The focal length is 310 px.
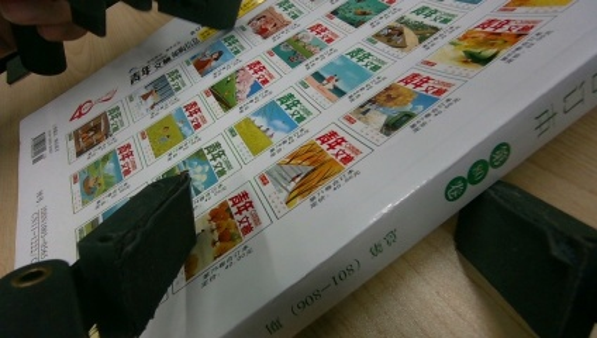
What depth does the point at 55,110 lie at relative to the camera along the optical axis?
0.601 feet

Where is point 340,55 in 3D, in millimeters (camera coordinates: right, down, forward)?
(18, -48, 130)

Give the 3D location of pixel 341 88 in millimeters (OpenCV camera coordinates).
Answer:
(16, -29, 109)

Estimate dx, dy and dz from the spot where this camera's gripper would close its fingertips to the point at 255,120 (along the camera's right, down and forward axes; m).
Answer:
(-0.025, -0.025, 0.003)

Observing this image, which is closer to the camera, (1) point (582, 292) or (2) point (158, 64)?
(1) point (582, 292)

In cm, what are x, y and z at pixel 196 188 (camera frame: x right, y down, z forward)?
(-3.4, 0.6, 10.2)

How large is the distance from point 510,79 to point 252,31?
12.7cm

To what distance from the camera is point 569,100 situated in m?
0.081

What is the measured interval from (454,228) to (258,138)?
0.238 feet

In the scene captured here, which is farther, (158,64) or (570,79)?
(158,64)

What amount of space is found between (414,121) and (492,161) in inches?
0.88

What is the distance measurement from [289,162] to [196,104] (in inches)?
2.86

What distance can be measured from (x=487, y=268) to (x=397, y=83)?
60 millimetres

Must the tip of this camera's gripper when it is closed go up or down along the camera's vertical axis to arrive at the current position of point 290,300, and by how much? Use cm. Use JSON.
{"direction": "down", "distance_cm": 2.5}

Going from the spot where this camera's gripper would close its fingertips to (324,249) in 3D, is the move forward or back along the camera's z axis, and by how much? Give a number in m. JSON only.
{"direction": "back", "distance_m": 0.039}

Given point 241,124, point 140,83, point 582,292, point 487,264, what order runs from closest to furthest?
point 582,292
point 487,264
point 241,124
point 140,83

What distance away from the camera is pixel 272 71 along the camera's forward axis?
142 mm

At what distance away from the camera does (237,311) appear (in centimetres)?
7.2

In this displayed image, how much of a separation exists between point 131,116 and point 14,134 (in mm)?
124

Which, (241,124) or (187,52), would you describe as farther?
(187,52)

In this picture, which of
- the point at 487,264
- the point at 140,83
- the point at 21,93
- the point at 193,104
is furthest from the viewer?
the point at 21,93

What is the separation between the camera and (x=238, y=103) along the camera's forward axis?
0.136 meters

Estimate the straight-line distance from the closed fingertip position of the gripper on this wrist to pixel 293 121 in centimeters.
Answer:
2.6

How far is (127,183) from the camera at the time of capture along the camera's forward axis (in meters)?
0.118

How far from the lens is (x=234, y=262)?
8.1 cm

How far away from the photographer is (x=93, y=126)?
0.162 meters

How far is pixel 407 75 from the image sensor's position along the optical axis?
10.2 centimetres
